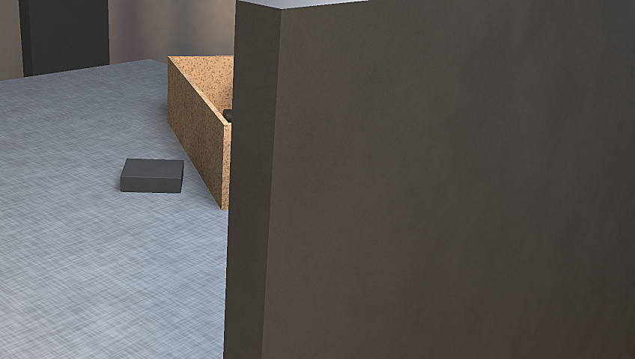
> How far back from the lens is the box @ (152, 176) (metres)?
about 1.032 m
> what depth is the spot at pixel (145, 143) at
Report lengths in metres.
about 1.224 m
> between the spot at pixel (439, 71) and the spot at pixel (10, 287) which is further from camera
the spot at pixel (10, 287)
